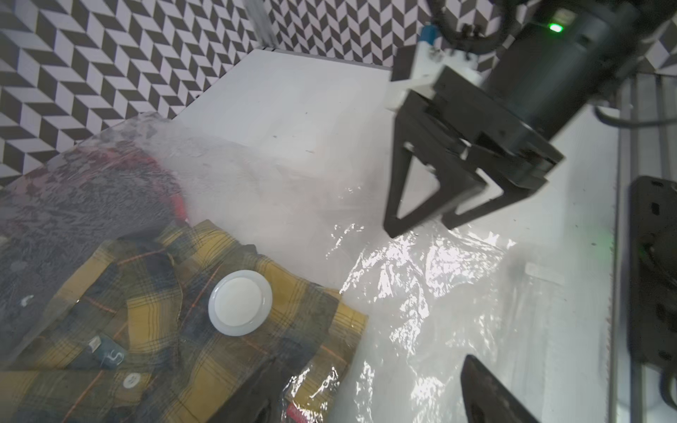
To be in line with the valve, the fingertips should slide 10 cm to the left.
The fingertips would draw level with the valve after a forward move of 11 cm.
